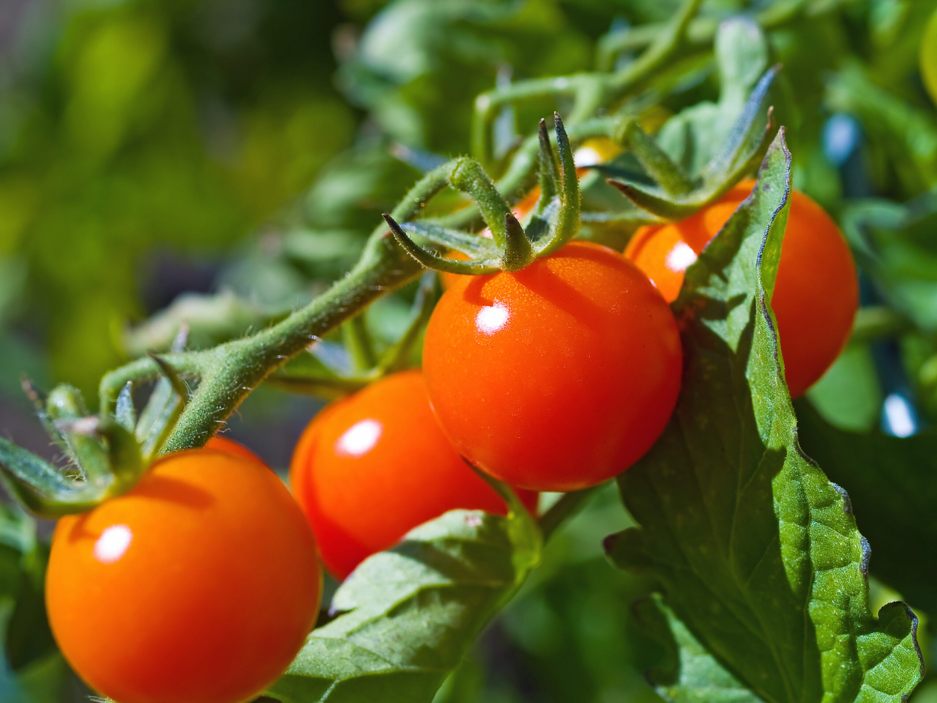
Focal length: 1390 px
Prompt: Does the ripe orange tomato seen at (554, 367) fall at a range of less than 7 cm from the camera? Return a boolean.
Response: False

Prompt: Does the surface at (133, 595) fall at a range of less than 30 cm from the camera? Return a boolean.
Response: True

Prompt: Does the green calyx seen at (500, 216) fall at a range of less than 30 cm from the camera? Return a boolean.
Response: True

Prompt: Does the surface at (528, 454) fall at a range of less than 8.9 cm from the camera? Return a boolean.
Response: False

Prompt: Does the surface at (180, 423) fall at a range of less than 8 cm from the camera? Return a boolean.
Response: False

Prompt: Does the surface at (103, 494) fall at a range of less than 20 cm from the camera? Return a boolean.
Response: True

